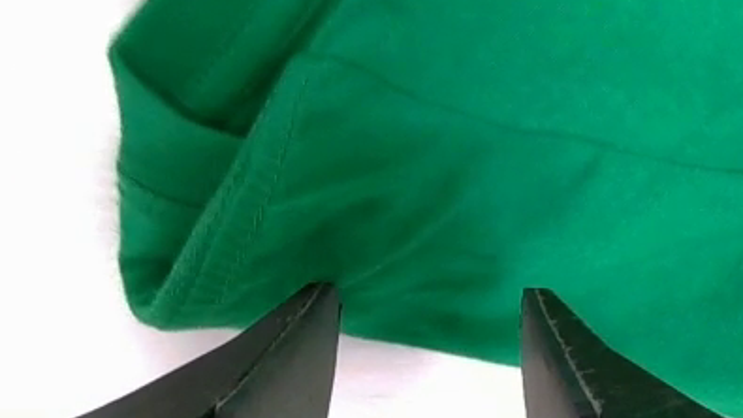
<question>gripper to the green shirt at 617,46: go left or go right? Use a full sentence.</question>
<answer>Aligning the TCP with the green shirt at 617,46 requires a shift to the right.</answer>
<question>Tool tip moves 1 in along its heading. Still short of the green shirt at 617,46 afterwards?</question>
<answer>yes</answer>
